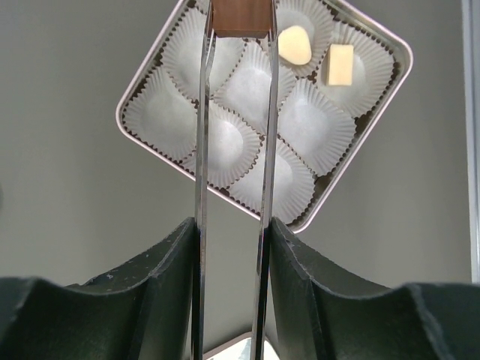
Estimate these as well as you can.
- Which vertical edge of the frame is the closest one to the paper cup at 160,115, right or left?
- left
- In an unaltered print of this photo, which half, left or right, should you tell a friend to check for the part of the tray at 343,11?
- right
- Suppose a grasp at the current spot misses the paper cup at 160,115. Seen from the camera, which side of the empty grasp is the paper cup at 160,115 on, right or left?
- left
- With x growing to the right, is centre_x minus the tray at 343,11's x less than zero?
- yes
